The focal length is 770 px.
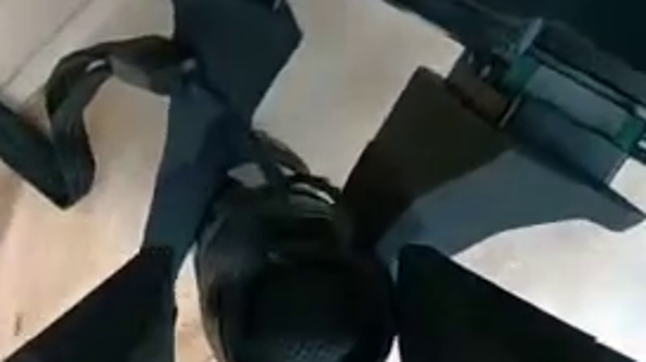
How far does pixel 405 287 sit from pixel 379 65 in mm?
123

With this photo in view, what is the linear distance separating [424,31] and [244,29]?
90 millimetres

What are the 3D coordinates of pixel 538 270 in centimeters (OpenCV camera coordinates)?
(6.4, 2.7, 24.1)

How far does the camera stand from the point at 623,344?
25.0 cm

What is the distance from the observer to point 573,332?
83 millimetres

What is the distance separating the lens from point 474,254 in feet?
0.78

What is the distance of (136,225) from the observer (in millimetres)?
211

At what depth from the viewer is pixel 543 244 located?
0.785 feet

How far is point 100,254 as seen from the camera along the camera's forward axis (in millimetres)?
211

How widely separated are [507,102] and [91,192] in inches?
4.57

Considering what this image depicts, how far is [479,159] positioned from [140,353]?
8.5cm

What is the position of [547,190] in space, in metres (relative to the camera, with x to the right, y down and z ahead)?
(0.040, 0.002, 0.146)

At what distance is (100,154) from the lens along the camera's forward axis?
205 mm

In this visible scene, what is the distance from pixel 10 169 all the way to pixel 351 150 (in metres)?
0.09

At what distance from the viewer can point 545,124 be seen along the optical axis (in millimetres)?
145

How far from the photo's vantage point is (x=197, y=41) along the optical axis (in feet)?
0.46

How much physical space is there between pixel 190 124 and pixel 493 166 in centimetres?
5.7

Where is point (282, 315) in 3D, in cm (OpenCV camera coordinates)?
(-0.5, 1.7, 10.0)
